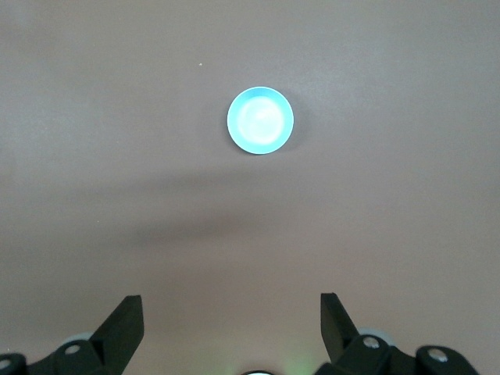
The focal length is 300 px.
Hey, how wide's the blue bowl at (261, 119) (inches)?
About 5.0in across.
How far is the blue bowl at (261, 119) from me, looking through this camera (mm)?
Around 586mm.
